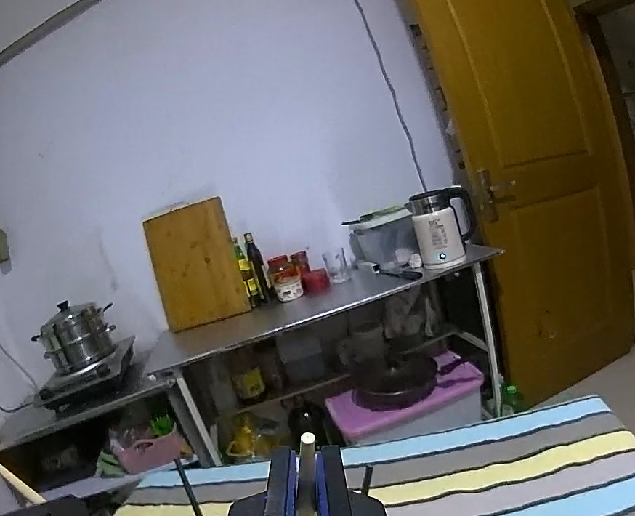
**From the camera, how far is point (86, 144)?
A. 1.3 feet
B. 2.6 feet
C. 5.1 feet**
C

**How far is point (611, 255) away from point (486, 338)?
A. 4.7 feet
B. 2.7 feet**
B

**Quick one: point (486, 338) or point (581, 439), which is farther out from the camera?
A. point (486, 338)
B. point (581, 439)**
A

